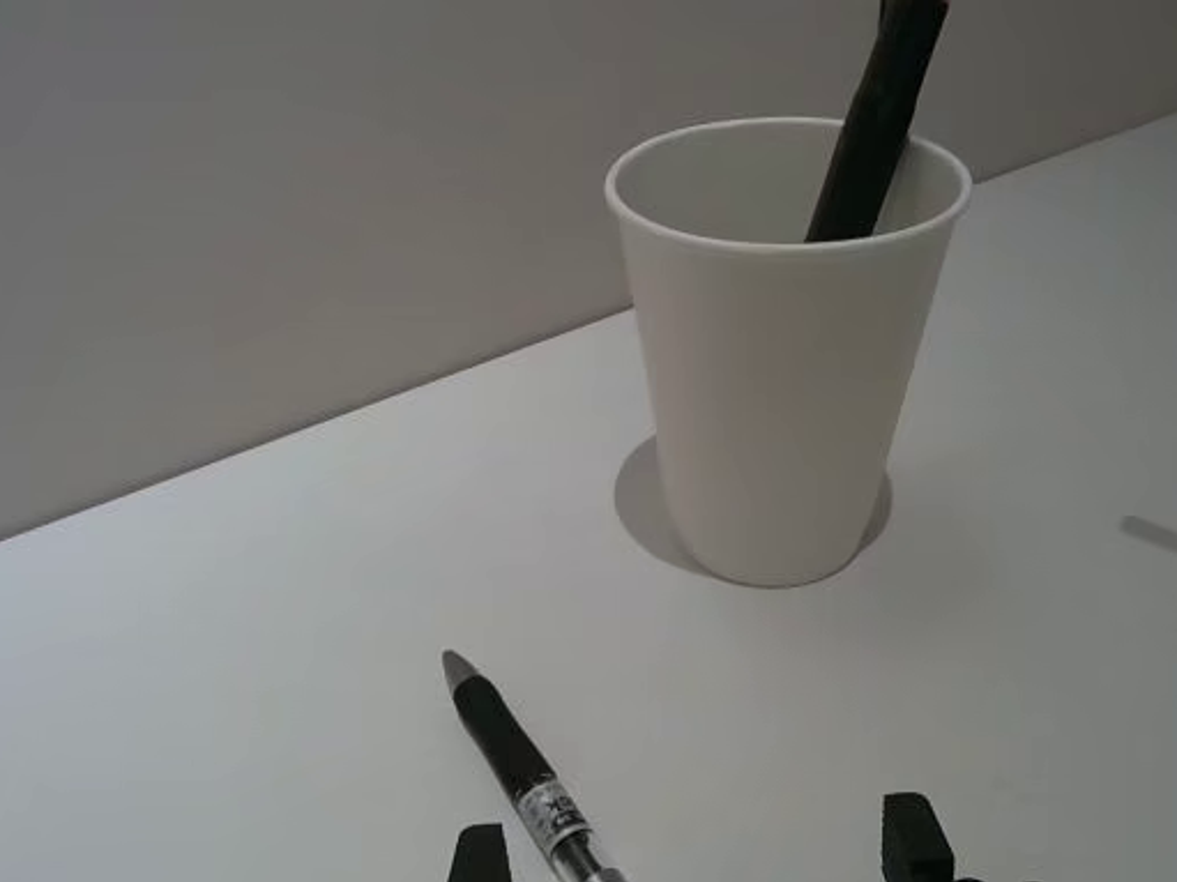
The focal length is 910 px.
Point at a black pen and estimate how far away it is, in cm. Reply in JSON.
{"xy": [567, 841], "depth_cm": 20.1}
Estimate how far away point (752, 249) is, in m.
0.190
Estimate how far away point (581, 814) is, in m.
0.209
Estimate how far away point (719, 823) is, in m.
0.215
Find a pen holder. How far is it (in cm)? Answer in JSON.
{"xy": [784, 346], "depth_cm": 20.8}
